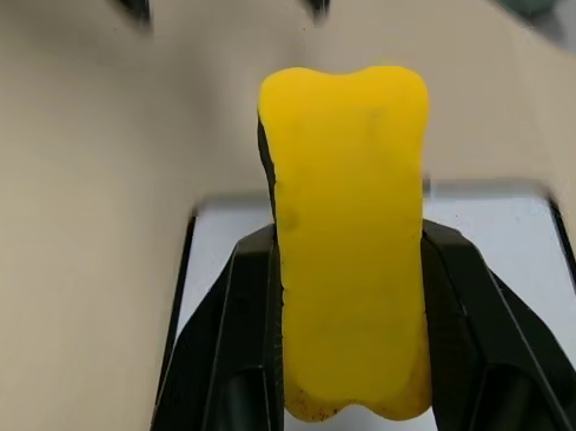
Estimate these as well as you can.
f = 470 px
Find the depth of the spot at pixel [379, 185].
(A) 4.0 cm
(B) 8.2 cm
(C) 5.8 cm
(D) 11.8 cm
(B) 8.2 cm
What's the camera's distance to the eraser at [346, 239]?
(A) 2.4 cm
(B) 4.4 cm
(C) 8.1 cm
(C) 8.1 cm
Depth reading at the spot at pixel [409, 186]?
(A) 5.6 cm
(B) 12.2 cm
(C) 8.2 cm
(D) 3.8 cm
(C) 8.2 cm
